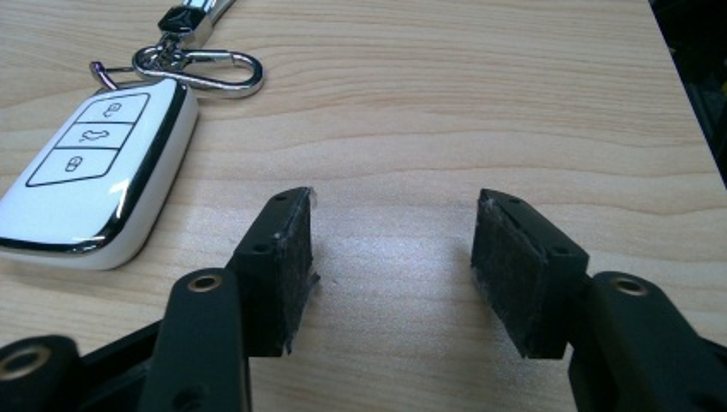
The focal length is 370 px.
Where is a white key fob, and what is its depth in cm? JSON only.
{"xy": [81, 201], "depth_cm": 9.9}
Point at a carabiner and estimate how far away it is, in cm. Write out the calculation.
Location: (155, 66)
Edge pixels: (134, 69), (262, 75)
Size in the image = √((262 - 134)² + (75 - 69)²) = 128 px
Physical size ≈ 4.5 cm
Depth = focal length × physical size / size in the image = 370 × 4.5 / 128 = 13.0 cm
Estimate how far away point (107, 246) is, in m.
0.097
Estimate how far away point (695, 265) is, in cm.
11.1
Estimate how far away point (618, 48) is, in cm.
16.0
